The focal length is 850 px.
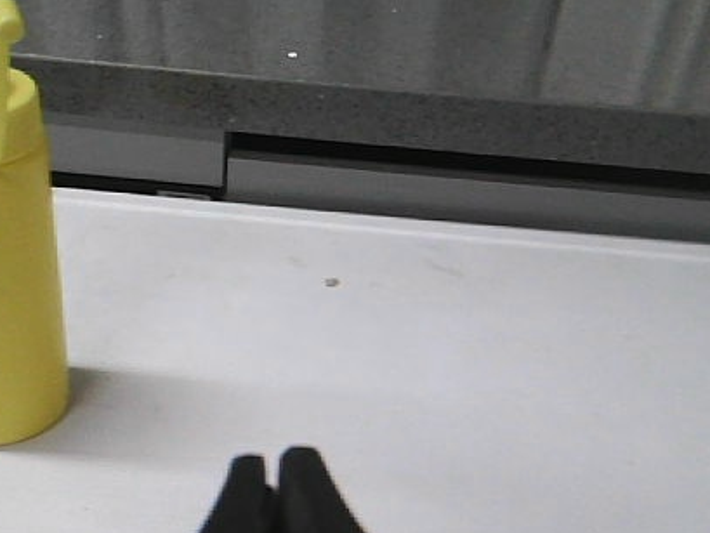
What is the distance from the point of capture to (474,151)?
57.2 cm

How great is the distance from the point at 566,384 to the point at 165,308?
0.741ft

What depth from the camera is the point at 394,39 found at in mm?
643

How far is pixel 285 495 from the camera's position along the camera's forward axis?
0.098m

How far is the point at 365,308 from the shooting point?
20.05 inches

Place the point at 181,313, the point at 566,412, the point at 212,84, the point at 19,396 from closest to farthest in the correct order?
the point at 19,396 < the point at 566,412 < the point at 181,313 < the point at 212,84

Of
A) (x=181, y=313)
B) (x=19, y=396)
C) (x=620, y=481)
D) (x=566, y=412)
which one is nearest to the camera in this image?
(x=19, y=396)

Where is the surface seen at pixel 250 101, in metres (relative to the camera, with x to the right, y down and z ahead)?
(-0.068, -0.108, 0.557)

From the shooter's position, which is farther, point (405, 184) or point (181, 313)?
point (405, 184)

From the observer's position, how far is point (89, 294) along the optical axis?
0.490 m

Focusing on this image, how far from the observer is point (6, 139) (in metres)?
0.304

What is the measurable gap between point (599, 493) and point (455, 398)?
0.273 feet

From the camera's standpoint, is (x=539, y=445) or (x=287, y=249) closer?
(x=539, y=445)

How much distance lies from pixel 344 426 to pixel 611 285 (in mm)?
225

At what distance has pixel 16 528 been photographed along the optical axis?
1.128 ft

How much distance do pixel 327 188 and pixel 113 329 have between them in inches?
8.01

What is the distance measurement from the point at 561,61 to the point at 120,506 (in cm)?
44.0

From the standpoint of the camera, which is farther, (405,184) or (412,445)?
(405,184)

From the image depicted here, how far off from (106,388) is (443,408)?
171mm

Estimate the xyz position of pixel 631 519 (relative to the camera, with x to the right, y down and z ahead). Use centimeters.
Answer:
(12.1, 11.2, 39.0)

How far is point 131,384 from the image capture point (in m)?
0.428

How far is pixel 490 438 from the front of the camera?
42.6 cm

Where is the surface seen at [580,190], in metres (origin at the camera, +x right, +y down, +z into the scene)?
(0.153, -0.052, 0.606)
